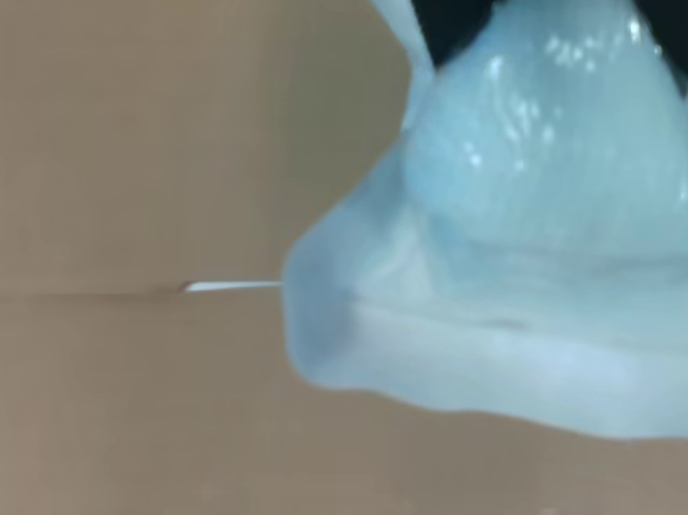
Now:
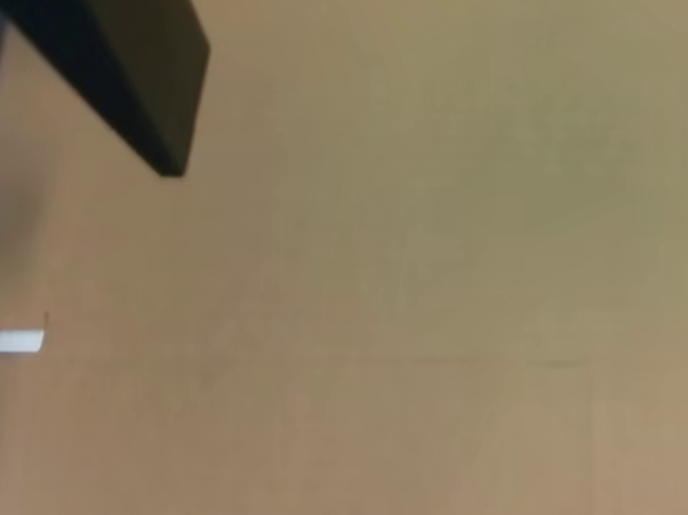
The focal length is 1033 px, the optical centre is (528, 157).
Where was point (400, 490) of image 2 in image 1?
[317, 129]
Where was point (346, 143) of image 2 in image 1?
out of view
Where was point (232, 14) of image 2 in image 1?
out of view
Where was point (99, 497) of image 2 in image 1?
out of view
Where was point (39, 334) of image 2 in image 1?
out of view
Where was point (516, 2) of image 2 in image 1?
out of view
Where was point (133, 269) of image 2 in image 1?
out of view
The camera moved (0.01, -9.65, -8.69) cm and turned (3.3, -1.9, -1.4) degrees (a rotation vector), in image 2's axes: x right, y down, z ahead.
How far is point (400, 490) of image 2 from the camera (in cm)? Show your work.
Same point in image 1: (317, 129)
Lens distortion: small
Without the rotation = (317, 129) rotated by (-3.3, 1.9, 1.4) degrees = (352, 184)
Parallax in y = 184 - 490 = -306 px
Pixels from centre = 184 - 157 = 27 px
Depth = (focal length * move down - pixels from centre * move ahead) / parallax = (1033 * (-9.65) - 27 * (-8.69)) / (-306) = (-9968.45 - (-234.63)) / (-306) = -9733.82 / (-306) = 31.8 cm
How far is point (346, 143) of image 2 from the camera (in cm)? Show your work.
Same point in image 1: out of view, so can't triangulate
Depth ≈ 36.6 cm
